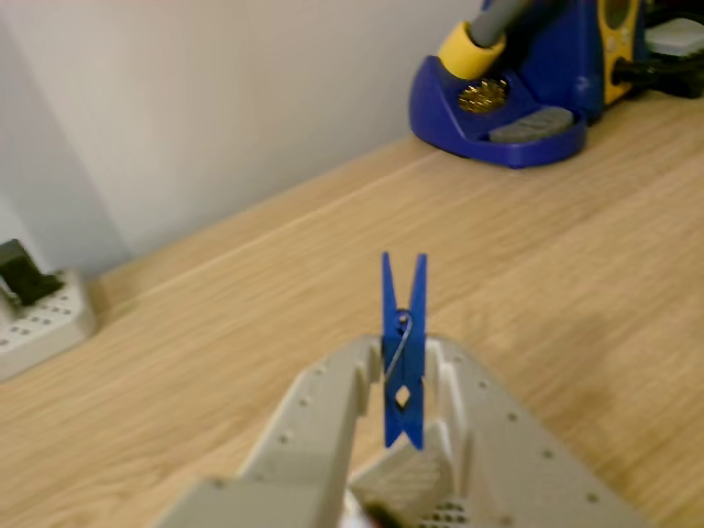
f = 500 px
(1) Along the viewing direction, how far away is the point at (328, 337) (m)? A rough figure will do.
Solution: 0.29 metres
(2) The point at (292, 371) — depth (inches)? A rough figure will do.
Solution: 11 inches
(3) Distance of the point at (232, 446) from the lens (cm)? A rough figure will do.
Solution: 23 centimetres
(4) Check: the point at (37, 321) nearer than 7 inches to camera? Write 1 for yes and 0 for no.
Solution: 0
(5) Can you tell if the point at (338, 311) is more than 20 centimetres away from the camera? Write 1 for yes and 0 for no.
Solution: 1
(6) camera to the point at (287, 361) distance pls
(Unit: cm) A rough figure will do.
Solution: 28 centimetres
